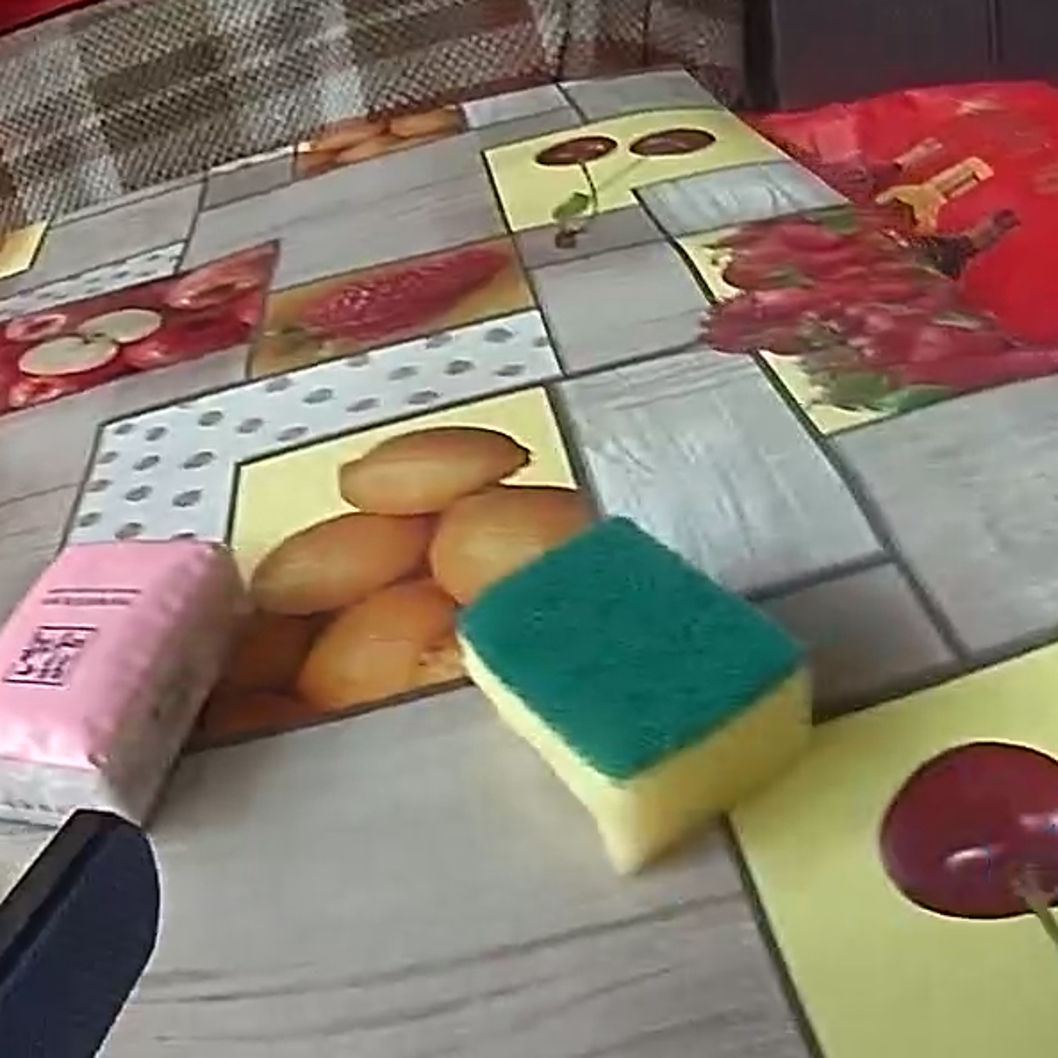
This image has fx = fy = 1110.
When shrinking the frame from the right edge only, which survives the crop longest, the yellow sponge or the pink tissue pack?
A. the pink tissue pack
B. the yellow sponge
A. the pink tissue pack
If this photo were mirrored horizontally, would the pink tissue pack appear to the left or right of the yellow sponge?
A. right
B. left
A. right
